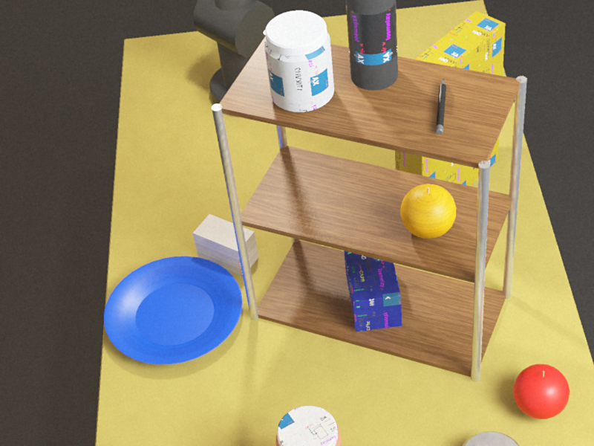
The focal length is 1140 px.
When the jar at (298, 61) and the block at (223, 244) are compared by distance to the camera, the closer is the jar.
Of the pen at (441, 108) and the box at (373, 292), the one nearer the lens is the pen.
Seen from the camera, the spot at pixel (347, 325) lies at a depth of 1.69 m.
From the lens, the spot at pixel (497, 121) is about 1.37 m away.
